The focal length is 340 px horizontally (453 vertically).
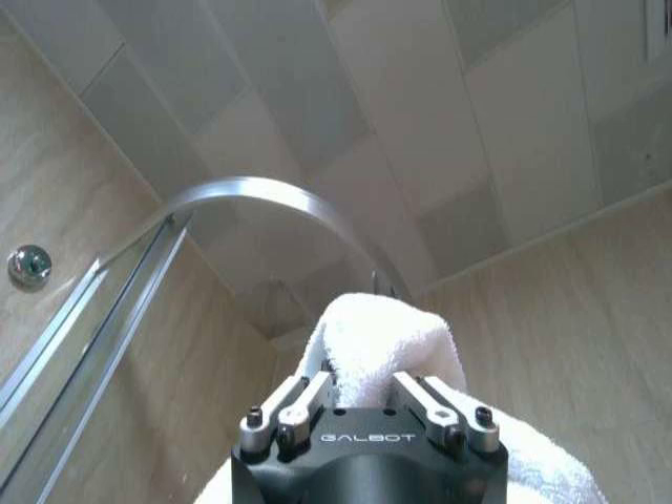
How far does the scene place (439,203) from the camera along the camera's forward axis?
51.18 inches

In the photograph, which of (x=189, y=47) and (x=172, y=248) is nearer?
(x=172, y=248)

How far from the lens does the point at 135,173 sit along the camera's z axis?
1367mm

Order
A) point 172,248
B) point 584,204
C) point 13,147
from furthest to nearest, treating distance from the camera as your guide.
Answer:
point 584,204, point 13,147, point 172,248

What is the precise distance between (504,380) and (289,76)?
3.389 ft

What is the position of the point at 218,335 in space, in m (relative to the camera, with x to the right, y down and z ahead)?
(-0.547, 0.260, 1.530)

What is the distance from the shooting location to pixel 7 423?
85.1 cm

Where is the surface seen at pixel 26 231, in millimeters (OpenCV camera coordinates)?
(-936, -59, 1010)

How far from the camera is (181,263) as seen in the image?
4.736 feet

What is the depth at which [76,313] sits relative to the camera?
102.7 cm

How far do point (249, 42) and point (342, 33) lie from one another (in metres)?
0.297

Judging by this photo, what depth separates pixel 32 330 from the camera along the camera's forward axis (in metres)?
0.957

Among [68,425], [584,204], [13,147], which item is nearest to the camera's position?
[68,425]

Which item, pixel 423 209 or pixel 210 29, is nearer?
pixel 210 29

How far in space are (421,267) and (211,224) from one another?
0.906 metres

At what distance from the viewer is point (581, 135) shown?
1.125 metres

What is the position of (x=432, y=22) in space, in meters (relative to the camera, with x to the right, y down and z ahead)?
(0.267, -0.518, 1.000)

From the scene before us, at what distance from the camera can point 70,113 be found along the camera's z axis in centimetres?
121.2

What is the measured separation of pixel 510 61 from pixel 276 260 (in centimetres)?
104.0

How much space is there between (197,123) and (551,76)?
1180 mm

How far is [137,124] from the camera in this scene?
1262mm

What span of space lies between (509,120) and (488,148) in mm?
91
